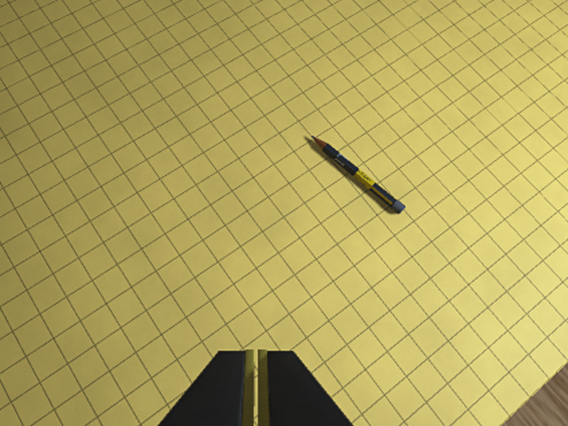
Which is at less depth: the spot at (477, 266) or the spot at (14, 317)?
That's the spot at (14, 317).
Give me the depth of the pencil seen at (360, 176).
Around 37.9 cm.
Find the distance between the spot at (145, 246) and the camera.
Roughly 34.8 cm from the viewpoint.
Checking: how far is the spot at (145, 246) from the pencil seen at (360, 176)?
Around 19.7 cm.
